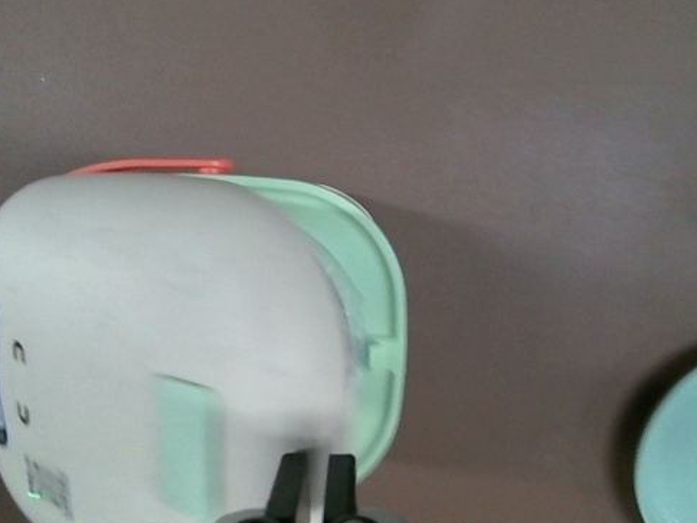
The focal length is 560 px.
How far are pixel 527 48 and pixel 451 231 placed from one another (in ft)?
0.45

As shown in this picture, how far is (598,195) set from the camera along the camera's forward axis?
1.310 ft

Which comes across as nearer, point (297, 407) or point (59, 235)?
point (297, 407)

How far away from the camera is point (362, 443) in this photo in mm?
265

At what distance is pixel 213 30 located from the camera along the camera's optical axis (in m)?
0.39

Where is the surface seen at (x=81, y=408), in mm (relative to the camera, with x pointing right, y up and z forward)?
(-90, -49, 185)

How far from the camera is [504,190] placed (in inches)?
15.81

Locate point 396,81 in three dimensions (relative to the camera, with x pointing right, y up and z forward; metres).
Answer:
(0.034, 0.126, 0.393)

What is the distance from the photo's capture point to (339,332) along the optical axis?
0.528 feet

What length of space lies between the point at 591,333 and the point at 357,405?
241 millimetres

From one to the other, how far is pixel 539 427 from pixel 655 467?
0.09m

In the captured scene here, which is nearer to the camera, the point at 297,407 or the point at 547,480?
the point at 297,407

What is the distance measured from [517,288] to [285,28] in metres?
0.25

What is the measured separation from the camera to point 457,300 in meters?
0.41

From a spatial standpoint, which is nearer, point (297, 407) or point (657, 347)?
point (297, 407)

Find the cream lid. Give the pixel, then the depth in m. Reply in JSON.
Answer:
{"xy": [136, 336], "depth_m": 0.170}

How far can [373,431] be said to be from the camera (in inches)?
10.47

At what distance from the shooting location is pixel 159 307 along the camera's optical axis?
0.541ft
